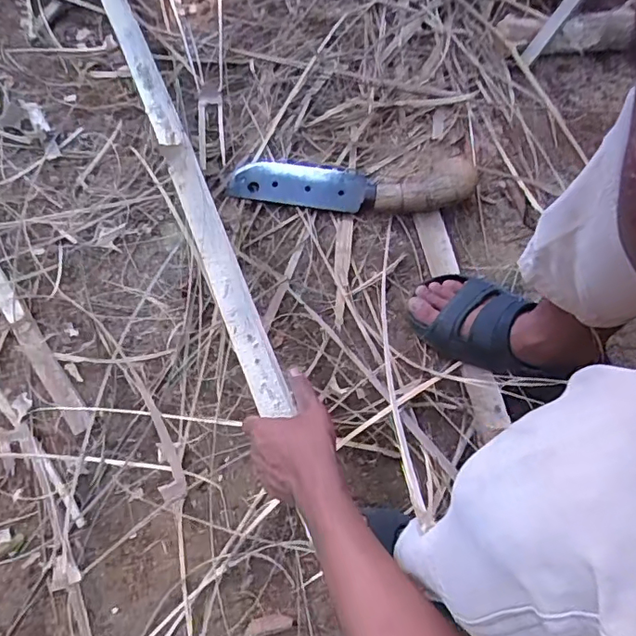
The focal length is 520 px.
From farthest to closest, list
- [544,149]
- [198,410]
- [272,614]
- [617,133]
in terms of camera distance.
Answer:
[544,149] > [198,410] > [272,614] > [617,133]

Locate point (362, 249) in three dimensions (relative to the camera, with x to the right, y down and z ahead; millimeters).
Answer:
(69, -104, 801)

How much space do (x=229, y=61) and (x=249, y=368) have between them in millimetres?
609

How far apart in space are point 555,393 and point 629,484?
1.517ft

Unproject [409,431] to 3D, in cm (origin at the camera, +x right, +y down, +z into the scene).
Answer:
(12.2, 15.1, 69.7)

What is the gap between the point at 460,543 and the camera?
27.3 cm

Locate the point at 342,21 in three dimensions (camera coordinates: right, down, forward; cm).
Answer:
(4.3, -52.2, 92.1)

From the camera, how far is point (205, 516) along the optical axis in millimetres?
666

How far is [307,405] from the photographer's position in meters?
0.524

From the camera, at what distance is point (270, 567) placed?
26.05 inches

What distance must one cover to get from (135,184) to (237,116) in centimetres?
20.2

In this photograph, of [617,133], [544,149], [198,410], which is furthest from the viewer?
[544,149]

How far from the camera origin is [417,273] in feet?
2.580

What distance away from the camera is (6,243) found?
80.2 cm

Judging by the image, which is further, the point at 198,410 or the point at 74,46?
the point at 74,46

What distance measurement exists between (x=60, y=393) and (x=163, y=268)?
226mm

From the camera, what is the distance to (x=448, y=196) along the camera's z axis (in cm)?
77.7

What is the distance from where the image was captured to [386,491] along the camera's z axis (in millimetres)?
677

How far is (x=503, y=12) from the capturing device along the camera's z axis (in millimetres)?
939

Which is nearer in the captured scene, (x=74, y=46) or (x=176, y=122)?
(x=176, y=122)

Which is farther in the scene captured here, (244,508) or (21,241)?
(21,241)

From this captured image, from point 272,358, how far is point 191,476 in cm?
22.5

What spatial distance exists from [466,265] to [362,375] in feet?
0.786
